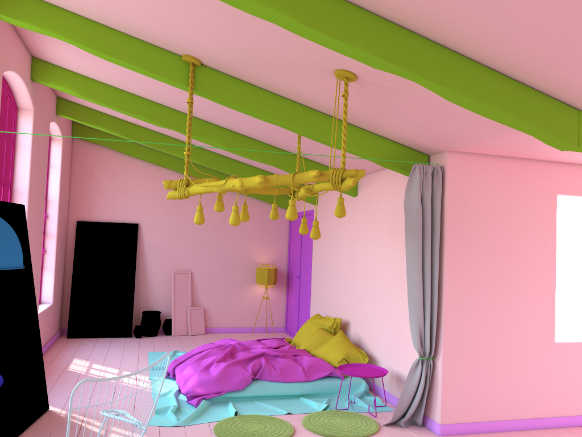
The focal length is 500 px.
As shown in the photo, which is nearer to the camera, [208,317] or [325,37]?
[325,37]

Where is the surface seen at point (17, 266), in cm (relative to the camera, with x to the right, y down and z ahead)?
(-142, 22, 262)

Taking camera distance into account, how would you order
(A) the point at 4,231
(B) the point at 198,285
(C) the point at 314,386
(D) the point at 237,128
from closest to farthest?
(A) the point at 4,231, (C) the point at 314,386, (D) the point at 237,128, (B) the point at 198,285

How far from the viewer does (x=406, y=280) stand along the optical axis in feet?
19.6

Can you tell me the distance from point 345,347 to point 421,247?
219 centimetres

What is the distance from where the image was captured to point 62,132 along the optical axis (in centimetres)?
880

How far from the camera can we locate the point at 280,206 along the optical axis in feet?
35.6

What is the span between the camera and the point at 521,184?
5513mm

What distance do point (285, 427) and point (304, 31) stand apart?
150 inches

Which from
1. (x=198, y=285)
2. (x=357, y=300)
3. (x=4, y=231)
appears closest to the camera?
(x=4, y=231)

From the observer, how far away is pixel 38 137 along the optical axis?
6.98 metres

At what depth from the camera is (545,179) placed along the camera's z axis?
18.4 feet

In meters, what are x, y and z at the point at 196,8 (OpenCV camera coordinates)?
(-0.72, -1.65, 3.85)

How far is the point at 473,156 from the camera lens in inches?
211

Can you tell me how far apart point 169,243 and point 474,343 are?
22.2ft

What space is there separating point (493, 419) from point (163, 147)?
632cm

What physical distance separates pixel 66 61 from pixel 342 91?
3.64 m

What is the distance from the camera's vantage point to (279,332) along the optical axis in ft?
35.7

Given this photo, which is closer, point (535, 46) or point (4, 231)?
point (4, 231)

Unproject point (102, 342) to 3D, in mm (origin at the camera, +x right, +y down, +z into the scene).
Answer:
(-3390, 2130, 9070)

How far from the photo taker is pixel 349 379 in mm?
6480

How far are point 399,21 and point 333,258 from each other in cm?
542

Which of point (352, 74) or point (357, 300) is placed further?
point (357, 300)
